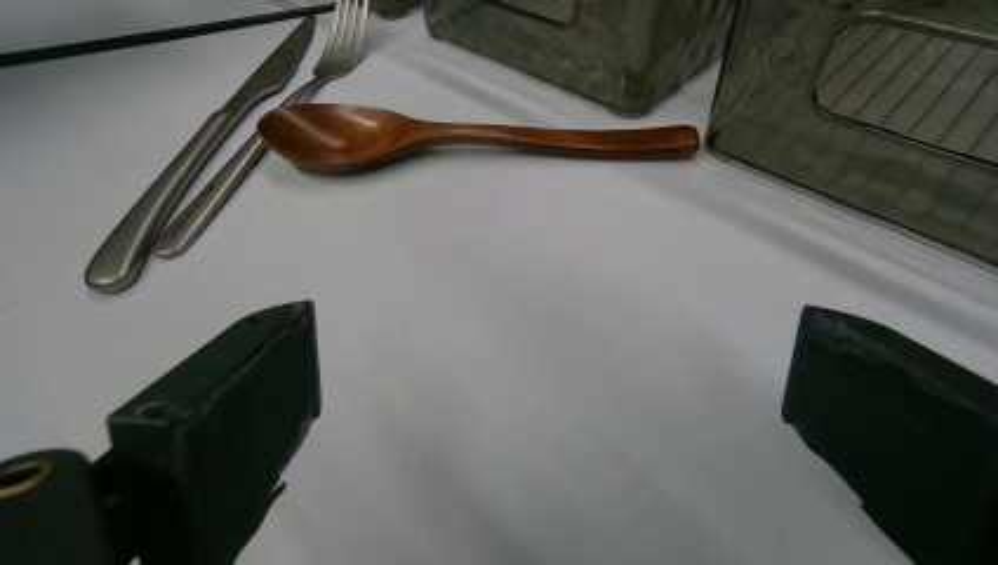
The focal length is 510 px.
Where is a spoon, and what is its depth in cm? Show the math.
Pixel: (335, 137)
Endpoints: (262, 137), (697, 137)
Apparent span = 697 − 262 = 435 px
True span ≈ 17.7 cm
Depth = focal length × true span ÷ apparent span = 510 × 17.7 ÷ 435 = 20.8 cm
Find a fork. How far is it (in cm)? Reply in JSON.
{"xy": [347, 29], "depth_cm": 30.3}
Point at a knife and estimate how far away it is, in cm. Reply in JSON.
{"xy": [118, 257], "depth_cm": 19.1}
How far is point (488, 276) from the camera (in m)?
0.173
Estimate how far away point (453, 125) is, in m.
0.213
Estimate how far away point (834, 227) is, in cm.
17.3
